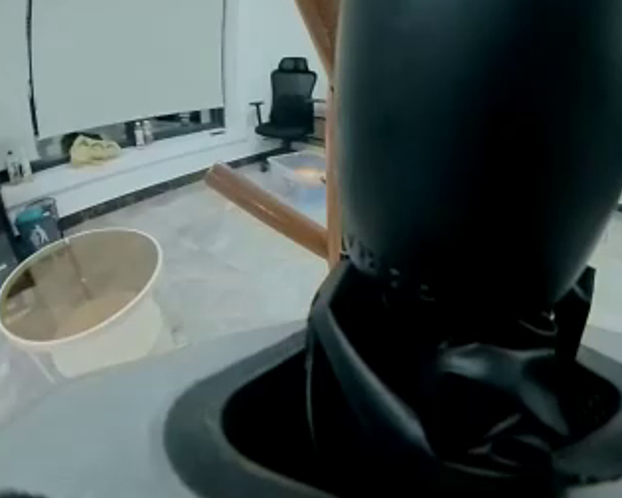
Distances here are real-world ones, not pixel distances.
The direct distance between the point at (x=297, y=251) and the point at (x=186, y=246) works out to 0.72 m.
The distance separating the point at (x=172, y=174) and the point at (x=220, y=208) is roughly 0.69 m.
Looking at the point at (x=220, y=208) and the point at (x=291, y=309), what sits nearer the lens is the point at (x=291, y=309).
Judging by eye, the point at (x=186, y=261) is 1.86 m from the camera.
Seen from the camera, the point at (x=261, y=246) lies at a depth of 1.98 m.
Judging by eye, the point at (x=297, y=251) is 1.90 m from the camera.
The point at (x=186, y=246) is at a depth of 2.01 m.
